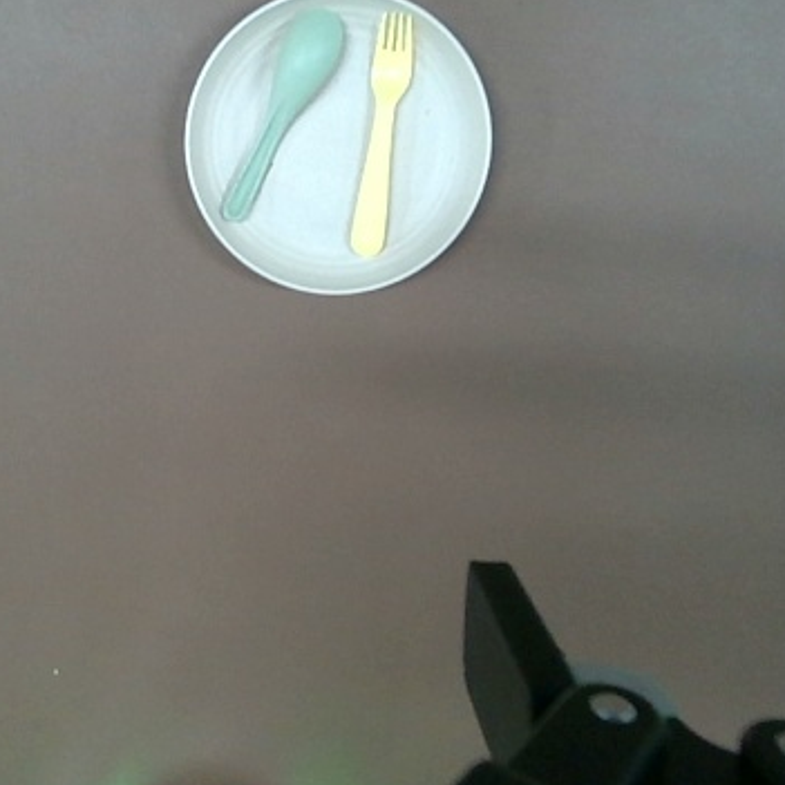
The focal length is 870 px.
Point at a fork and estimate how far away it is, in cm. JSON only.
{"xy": [390, 72], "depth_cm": 56.5}
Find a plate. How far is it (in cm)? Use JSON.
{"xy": [291, 240], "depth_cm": 59.6}
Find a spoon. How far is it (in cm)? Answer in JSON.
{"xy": [311, 48], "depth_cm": 55.0}
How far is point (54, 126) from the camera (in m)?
0.59
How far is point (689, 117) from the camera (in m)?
0.57
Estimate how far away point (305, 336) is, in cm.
61.3
